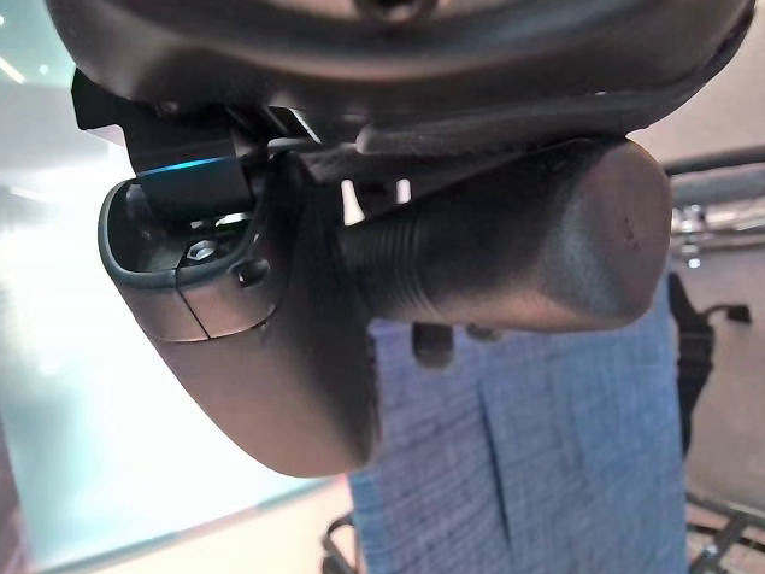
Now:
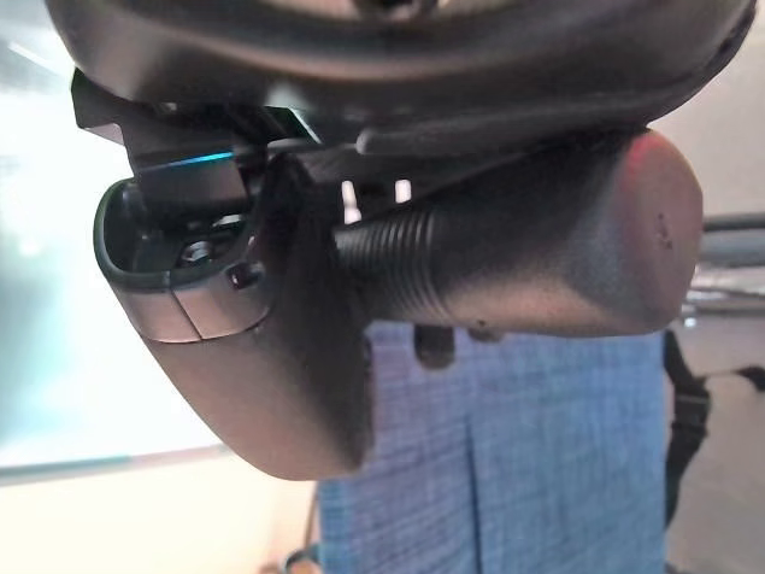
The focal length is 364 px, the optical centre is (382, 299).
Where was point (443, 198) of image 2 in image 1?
on the gripper
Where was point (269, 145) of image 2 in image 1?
on the gripper
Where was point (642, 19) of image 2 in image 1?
on the gripper
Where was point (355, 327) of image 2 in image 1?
on the gripper
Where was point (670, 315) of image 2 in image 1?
on the gripper
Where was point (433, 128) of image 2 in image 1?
on the gripper
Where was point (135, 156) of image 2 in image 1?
on the gripper
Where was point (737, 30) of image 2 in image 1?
on the gripper
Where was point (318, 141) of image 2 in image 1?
on the gripper
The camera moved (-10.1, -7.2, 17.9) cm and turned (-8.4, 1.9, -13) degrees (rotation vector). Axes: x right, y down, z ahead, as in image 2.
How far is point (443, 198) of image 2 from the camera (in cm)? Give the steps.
In image 1: it moves with the camera, so can't triangulate
Depth by eye ~ 7.2 cm
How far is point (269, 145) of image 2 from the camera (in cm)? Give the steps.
In image 1: it moves with the camera, so can't triangulate
Depth by eye ~ 6.1 cm
